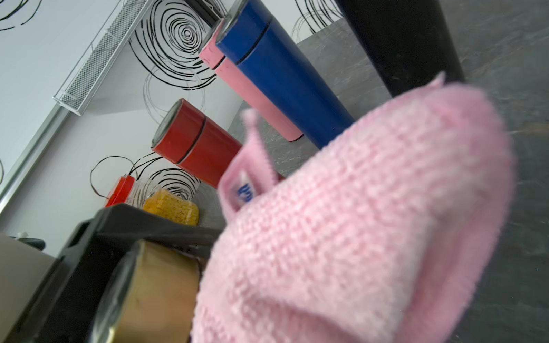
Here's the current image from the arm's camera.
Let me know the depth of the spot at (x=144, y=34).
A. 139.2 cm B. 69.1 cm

B. 69.1 cm

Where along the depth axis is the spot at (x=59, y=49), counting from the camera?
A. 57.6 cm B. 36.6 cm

A. 57.6 cm

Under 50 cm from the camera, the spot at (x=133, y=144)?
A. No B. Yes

A. No

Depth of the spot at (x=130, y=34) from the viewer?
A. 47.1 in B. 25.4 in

B. 25.4 in

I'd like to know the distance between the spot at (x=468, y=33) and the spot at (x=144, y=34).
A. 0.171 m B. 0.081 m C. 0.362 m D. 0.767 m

D. 0.767 m

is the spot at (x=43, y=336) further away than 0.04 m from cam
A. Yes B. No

A. Yes

